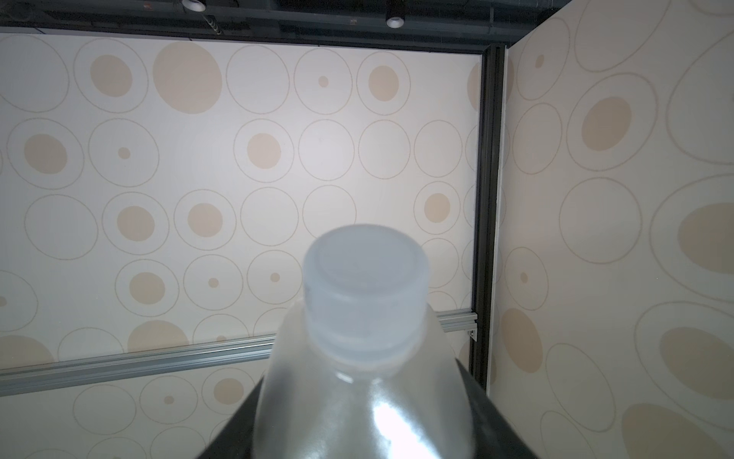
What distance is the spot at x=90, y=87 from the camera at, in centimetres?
It's roughly 41.4 centimetres from the lens.
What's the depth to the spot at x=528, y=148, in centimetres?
It's 44.2 centimetres away.
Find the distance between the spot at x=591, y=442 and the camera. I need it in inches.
Somewhere near 13.9 inches.
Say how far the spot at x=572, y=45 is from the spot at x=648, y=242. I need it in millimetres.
approx 263 millimetres
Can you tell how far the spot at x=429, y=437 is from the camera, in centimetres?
Roughly 6.8 centimetres.
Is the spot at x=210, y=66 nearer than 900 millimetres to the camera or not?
yes
